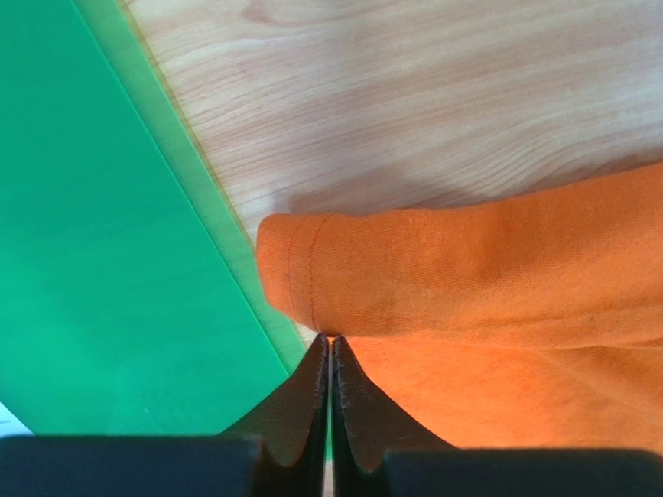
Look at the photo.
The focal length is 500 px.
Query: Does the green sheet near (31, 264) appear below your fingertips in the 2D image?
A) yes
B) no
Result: B) no
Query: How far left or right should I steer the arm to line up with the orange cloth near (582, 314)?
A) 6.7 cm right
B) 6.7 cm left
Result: A) 6.7 cm right
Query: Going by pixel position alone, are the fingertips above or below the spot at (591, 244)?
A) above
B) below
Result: B) below
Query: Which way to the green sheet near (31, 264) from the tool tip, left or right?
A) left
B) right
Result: A) left
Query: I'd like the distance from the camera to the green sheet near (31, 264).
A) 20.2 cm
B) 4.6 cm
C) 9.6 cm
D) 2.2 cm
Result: A) 20.2 cm
